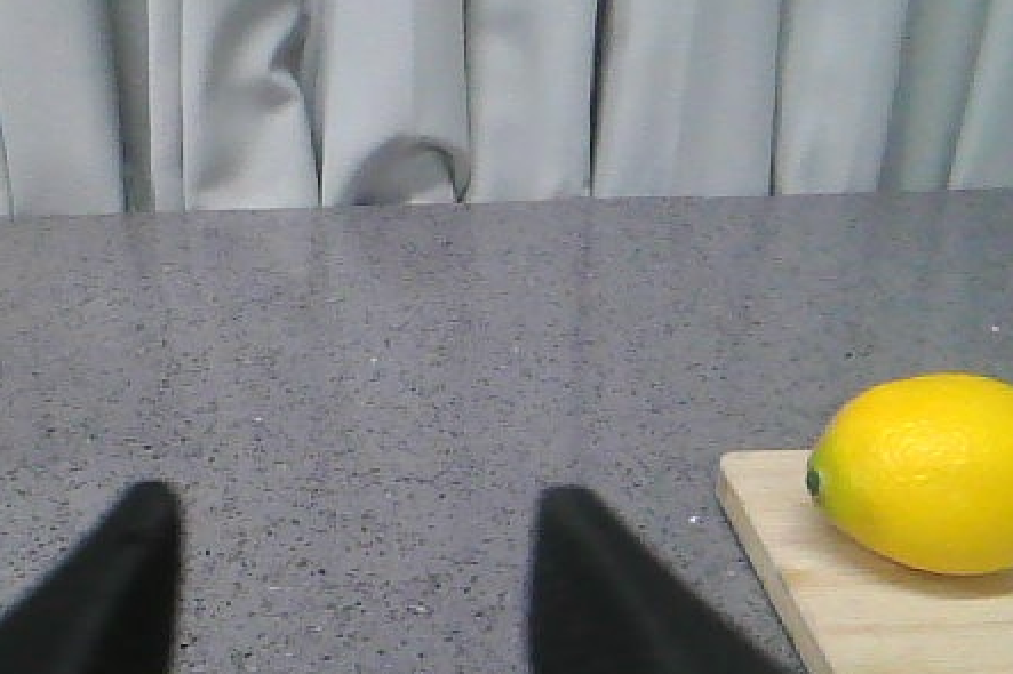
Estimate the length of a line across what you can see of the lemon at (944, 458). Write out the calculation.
Actual size ≈ 6.6 cm
Edge pixels: (944, 373), (944, 574)
Size in pixels = 574 − 373 = 201 px
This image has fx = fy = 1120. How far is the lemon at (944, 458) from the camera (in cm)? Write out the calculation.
Depth = focal length × actual size ÷ size in pixels = 1120 × 6.6 ÷ 201 = 36.8 cm
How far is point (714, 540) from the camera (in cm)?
43.5
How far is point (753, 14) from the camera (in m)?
0.699
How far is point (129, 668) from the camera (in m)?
0.089
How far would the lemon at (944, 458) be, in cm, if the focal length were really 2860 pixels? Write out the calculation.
Depth = focal length × actual size ÷ size in pixels = 2860 × 6.6 ÷ 201 = 93.9 cm
